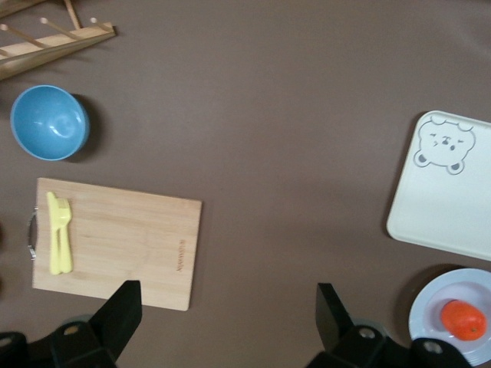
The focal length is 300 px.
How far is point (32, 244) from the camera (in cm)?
61.4
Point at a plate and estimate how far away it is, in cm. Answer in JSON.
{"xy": [468, 285], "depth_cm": 61.4}
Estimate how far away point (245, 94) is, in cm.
57.8
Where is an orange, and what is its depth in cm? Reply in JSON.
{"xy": [464, 321], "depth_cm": 58.1}
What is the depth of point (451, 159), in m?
0.590
